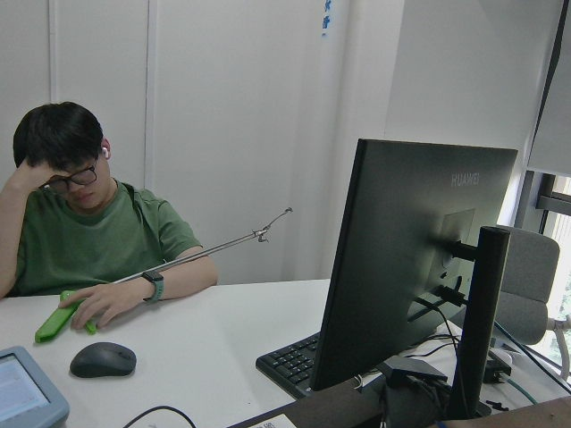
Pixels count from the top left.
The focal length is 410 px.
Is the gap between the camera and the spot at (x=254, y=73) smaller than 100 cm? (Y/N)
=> N
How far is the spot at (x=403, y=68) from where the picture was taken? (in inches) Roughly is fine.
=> 69 in
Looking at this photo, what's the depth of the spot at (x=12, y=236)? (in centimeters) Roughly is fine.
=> 90 cm
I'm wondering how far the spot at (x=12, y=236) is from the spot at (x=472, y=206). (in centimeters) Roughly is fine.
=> 92 cm
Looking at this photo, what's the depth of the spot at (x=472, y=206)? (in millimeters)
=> 665 mm
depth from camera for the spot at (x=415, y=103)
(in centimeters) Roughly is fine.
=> 183 cm
